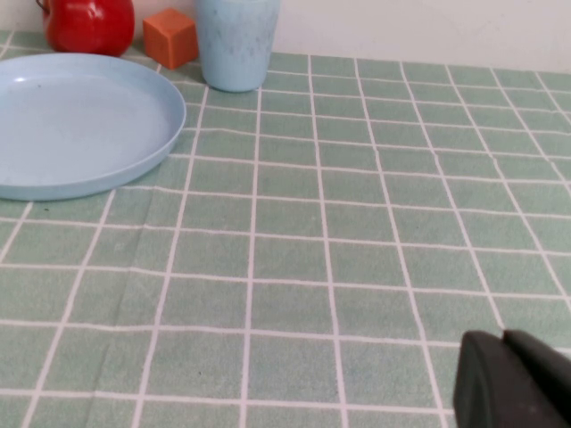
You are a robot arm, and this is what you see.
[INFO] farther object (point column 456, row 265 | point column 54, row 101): Point column 54, row 101.
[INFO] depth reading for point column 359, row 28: 0.567 m.
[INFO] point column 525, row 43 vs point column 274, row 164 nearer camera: Point column 274, row 164.
